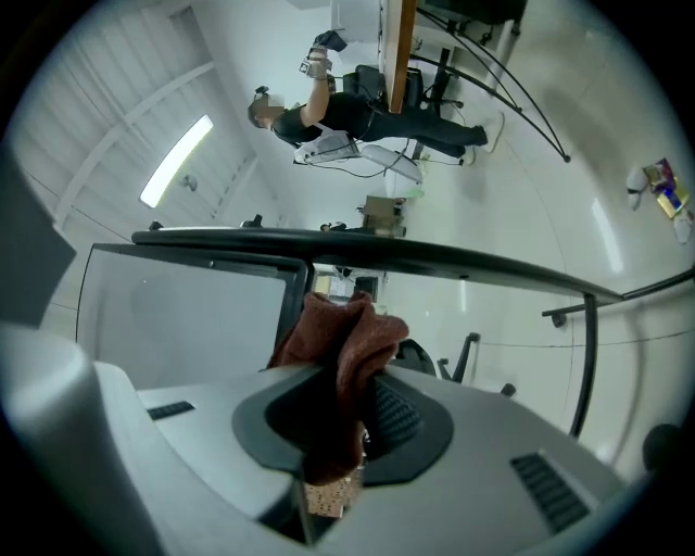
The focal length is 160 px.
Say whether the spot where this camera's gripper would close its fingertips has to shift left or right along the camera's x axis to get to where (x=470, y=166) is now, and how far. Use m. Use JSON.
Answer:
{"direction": "right", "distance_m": 0.941}

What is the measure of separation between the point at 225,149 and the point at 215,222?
3.660ft

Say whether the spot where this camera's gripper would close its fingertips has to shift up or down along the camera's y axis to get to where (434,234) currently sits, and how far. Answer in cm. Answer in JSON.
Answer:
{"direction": "up", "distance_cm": 50.1}

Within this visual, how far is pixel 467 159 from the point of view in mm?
907

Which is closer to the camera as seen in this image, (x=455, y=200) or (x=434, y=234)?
(x=455, y=200)

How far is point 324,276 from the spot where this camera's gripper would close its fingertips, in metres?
5.353

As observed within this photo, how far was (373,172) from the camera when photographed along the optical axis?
7.774 feet

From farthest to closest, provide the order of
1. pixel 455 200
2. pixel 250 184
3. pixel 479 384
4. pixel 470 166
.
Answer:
pixel 250 184
pixel 455 200
pixel 470 166
pixel 479 384

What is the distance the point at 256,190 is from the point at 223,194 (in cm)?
84.8

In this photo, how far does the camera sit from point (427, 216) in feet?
5.772

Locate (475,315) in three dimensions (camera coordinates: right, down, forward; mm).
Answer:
(796, 234, 838)

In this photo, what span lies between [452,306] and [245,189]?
3.361 m

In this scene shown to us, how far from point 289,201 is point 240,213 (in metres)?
1.246

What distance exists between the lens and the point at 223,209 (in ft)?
6.427

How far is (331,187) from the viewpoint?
111.52 inches

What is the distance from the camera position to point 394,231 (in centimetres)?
289.8

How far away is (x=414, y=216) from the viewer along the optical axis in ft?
7.263

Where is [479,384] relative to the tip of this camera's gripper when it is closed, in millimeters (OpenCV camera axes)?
(752, 545, 552)

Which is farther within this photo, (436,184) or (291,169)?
(291,169)

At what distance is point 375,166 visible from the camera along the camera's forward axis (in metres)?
2.241

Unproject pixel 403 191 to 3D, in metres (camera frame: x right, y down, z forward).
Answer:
(0.788, -1.159, 2.002)

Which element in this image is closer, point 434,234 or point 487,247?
point 487,247

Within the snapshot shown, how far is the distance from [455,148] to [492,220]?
617 mm

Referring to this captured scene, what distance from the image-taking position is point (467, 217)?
0.995 metres

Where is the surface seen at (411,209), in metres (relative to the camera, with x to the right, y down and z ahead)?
(1.047, -1.086, 2.393)

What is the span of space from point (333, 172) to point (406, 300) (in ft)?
7.776

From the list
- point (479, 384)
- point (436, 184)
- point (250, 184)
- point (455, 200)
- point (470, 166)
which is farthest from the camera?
point (250, 184)
